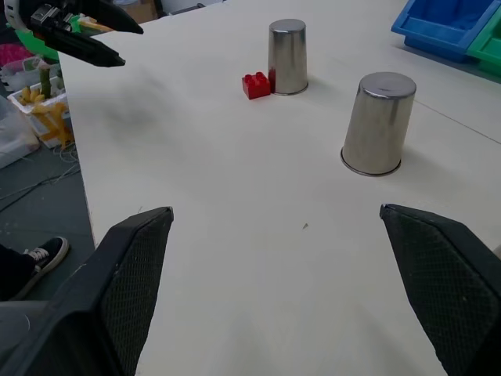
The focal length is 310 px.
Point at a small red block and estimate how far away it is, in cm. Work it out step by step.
Pixel: (257, 84)
Endpoints: (243, 88), (269, 82)
Size in pixels = √((269 − 243)² + (88 − 82)²) = 27 px
Real size ≈ 3.5 cm
Distance = focal length × real size ÷ size in pixels = 310 × 3.5 ÷ 27 = 40.2 cm
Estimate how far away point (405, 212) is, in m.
0.091
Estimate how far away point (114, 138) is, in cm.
39.8
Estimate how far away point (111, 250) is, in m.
0.069
